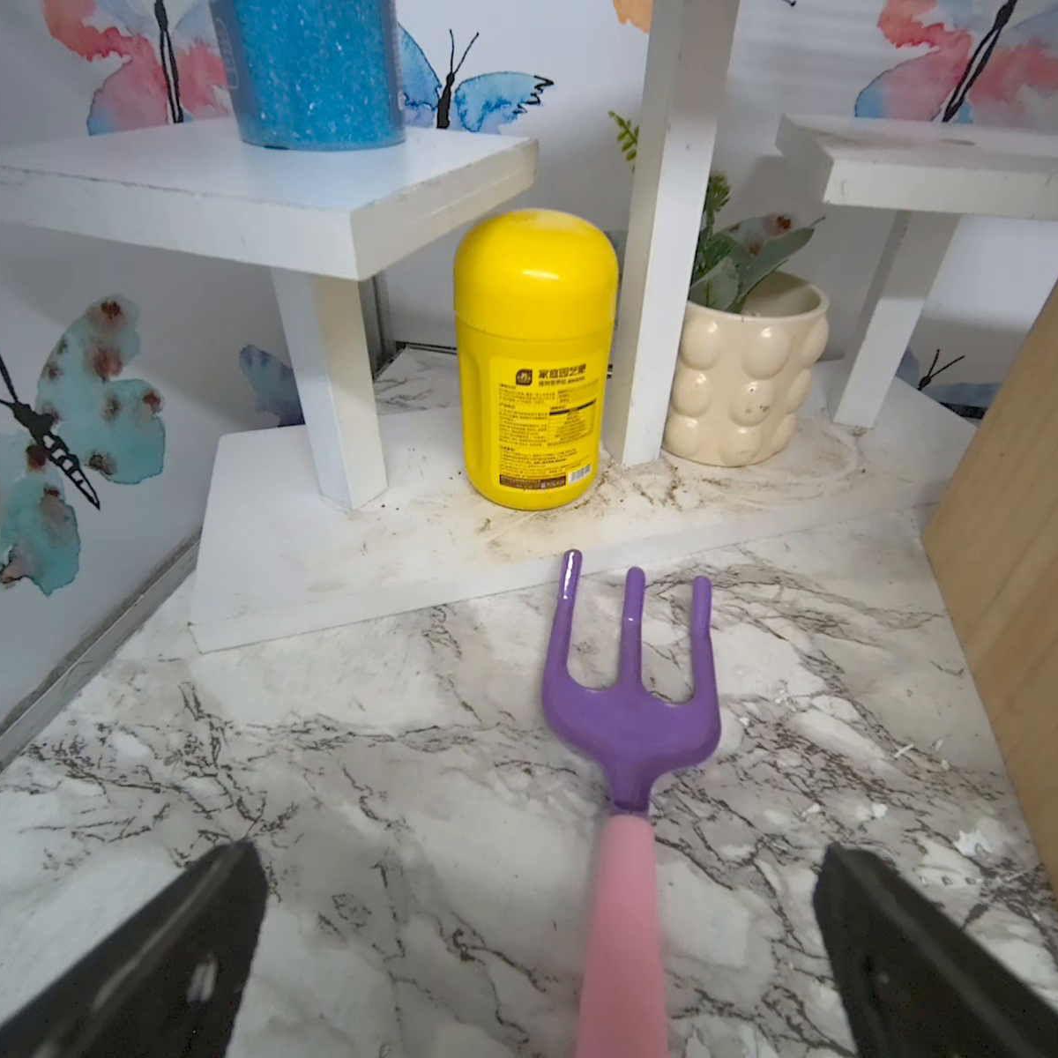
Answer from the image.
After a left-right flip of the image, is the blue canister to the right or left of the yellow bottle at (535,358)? Right
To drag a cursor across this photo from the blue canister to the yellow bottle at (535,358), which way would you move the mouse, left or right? Right
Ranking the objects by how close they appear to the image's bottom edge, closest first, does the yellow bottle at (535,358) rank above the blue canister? Yes
